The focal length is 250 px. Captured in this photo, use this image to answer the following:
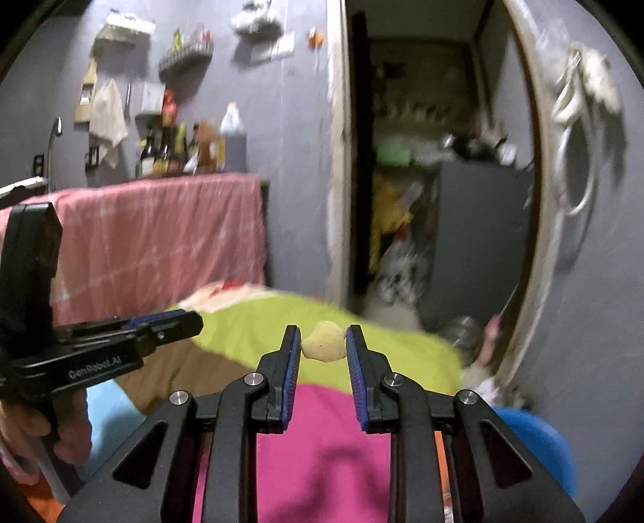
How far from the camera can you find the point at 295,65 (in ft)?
1.983

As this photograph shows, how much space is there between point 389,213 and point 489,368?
3.740 feet

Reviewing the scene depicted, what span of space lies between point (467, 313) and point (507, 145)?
950 mm

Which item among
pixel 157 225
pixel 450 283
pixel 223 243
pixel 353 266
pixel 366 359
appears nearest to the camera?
pixel 366 359

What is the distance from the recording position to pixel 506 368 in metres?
0.692

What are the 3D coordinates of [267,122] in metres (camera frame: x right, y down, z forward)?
(-0.171, -0.481, 0.701)

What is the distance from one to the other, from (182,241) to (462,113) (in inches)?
80.23

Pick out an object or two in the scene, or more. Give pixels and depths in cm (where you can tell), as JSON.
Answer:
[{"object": "yellow scrap", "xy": [325, 341], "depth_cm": 11.9}, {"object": "blue bin", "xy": [539, 442]}, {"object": "pink cloth", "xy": [161, 233], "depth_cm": 40.5}, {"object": "bedspread", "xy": [257, 322], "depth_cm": 36.8}]

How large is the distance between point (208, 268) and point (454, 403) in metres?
0.571

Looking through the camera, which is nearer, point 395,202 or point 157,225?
point 157,225

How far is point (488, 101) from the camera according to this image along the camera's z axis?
1160 mm

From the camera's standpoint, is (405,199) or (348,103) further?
(405,199)

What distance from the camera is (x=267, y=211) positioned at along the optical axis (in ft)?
2.626

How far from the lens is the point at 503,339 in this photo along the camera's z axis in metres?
0.753

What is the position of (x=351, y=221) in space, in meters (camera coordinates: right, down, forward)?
(0.105, -0.153, 0.805)

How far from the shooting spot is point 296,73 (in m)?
0.614

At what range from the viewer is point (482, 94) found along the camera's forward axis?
1.194m

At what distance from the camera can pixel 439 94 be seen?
4.666 feet
